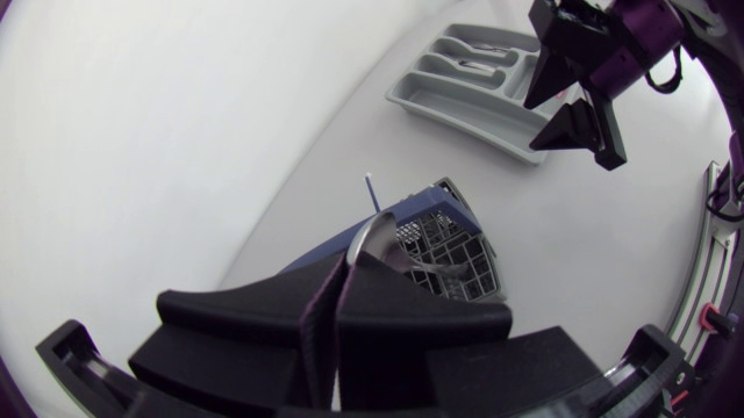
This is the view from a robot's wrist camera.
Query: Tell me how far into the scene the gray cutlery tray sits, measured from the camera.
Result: 48.3 centimetres
